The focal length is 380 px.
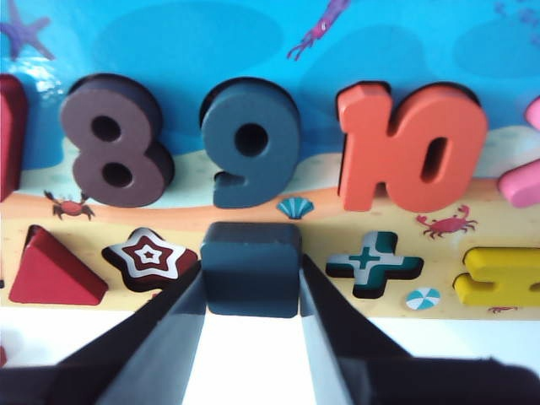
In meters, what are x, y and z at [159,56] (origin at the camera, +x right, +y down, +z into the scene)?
(-0.029, -0.037, 0.099)

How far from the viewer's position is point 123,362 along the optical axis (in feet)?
0.208

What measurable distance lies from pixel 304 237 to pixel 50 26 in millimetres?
95

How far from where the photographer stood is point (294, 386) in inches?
6.82

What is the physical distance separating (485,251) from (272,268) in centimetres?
7.7

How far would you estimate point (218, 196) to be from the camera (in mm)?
116

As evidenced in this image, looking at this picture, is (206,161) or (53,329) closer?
(206,161)

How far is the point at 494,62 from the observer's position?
9.8cm

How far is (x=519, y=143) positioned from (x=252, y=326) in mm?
118

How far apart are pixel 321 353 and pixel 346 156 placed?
5.5cm

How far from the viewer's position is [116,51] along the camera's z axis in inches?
3.86

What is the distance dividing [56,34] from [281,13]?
0.056 m

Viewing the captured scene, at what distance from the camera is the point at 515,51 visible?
0.097 m

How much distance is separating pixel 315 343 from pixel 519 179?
0.080 metres

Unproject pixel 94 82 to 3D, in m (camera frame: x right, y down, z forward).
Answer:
(-0.047, -0.031, 0.100)

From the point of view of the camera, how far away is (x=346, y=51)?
0.318 ft

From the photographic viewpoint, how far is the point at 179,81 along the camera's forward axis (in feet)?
0.335

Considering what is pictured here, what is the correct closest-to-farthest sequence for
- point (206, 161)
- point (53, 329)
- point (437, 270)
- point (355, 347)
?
point (355, 347), point (206, 161), point (437, 270), point (53, 329)

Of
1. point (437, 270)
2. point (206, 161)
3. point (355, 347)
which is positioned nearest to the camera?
point (355, 347)

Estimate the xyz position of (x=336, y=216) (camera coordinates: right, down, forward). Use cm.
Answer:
(2.1, 0.5, 12.8)

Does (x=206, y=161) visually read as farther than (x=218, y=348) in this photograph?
No

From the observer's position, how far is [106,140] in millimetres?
105

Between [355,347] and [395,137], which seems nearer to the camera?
[355,347]
